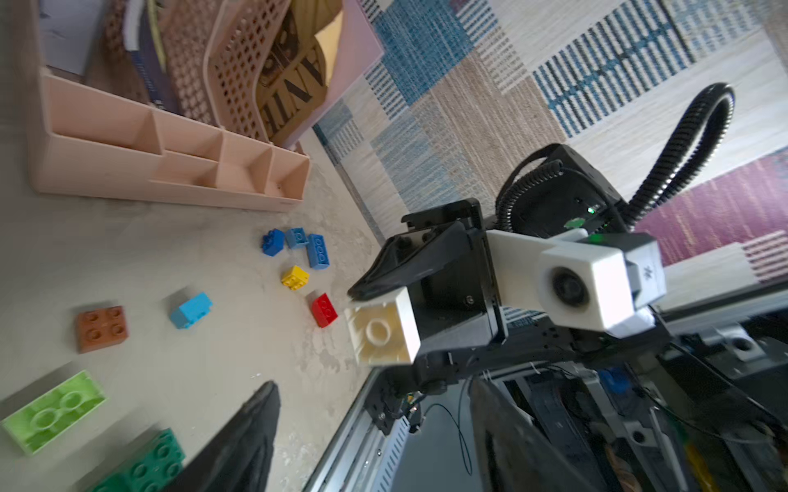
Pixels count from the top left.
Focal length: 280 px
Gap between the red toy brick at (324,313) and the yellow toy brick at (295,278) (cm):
3.2
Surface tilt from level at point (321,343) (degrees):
0
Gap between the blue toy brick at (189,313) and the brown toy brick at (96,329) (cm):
4.2
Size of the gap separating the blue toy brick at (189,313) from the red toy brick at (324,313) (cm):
16.9
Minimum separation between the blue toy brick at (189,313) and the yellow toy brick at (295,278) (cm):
13.2
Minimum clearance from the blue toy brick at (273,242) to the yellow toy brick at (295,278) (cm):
3.3
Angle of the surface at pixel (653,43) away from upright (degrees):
3
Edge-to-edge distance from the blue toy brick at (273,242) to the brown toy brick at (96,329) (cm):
19.4
